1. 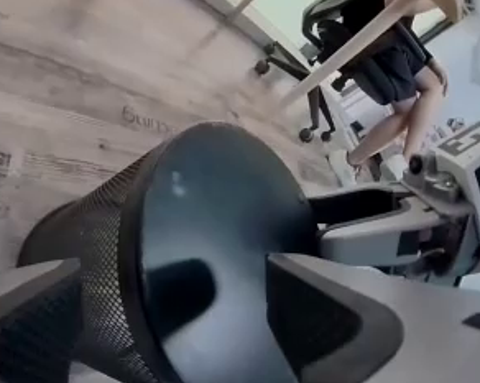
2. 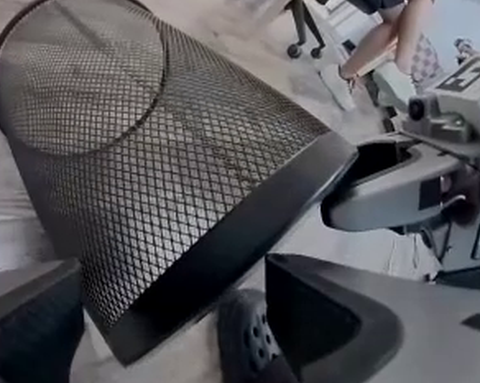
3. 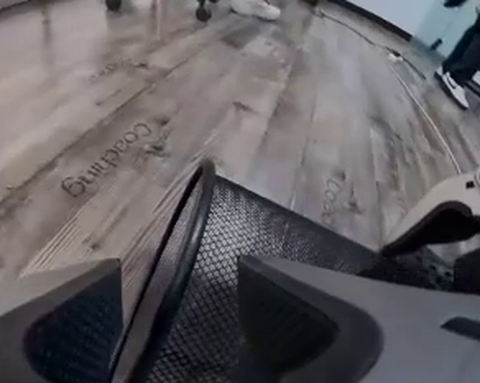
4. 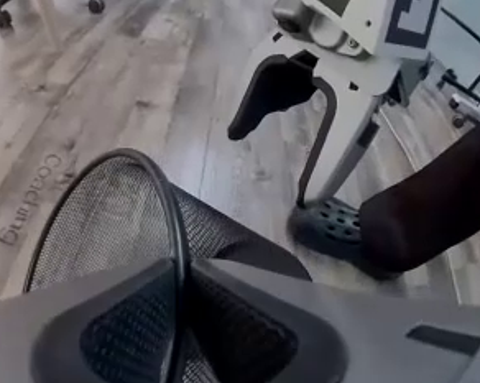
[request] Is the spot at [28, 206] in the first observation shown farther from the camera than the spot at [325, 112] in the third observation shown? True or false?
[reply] False
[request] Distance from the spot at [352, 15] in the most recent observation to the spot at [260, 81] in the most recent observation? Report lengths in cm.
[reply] 11 centimetres
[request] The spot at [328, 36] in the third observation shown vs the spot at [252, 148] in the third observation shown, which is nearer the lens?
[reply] The spot at [252, 148] in the third observation shown
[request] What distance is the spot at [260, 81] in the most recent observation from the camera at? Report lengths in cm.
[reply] 21 centimetres
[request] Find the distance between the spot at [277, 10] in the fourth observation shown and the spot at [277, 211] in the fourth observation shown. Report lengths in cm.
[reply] 43 centimetres
